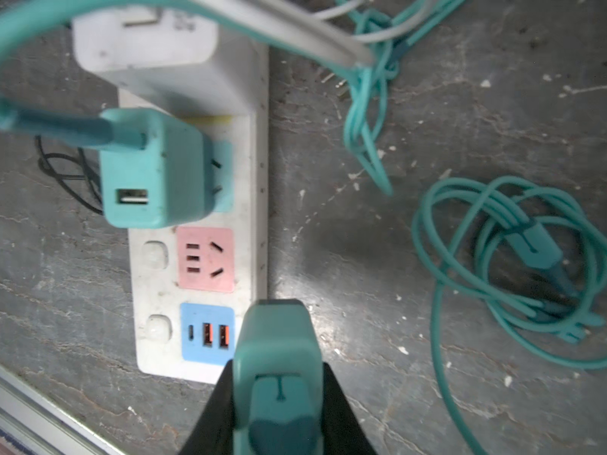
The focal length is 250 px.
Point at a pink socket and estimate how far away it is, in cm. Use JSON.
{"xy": [205, 260], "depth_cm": 14.2}
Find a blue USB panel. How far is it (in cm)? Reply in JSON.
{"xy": [208, 333], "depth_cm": 15.1}
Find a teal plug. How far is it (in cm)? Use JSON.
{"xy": [274, 338], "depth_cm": 7.4}
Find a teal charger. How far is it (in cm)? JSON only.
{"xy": [152, 173], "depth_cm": 9.0}
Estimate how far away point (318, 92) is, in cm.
14.7
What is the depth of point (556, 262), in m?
0.12
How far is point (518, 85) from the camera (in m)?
0.13
